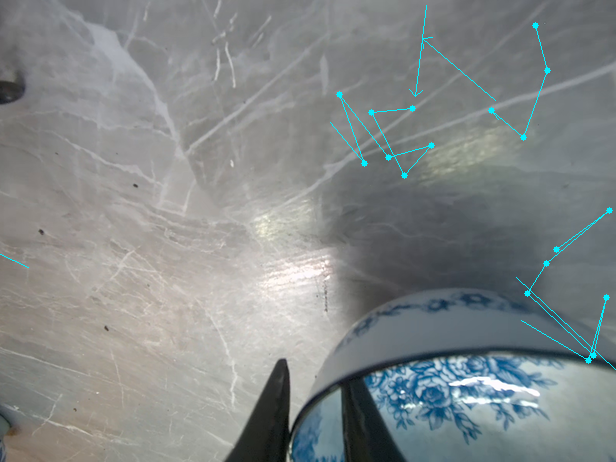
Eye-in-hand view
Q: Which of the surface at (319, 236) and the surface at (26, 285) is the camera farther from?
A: The surface at (26, 285) is further away.
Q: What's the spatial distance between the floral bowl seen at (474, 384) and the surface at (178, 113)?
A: It comes to 172 millimetres.
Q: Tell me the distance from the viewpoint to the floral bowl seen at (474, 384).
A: It's roughly 120 millimetres from the lens.
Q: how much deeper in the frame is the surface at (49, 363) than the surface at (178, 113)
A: 116 millimetres more distance.
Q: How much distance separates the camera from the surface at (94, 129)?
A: Looks like 117 millimetres.
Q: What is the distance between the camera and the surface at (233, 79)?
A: Depth: 95 millimetres.
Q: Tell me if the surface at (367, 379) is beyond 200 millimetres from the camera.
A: No.
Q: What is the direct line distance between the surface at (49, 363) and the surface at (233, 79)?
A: Best guess: 271 millimetres.
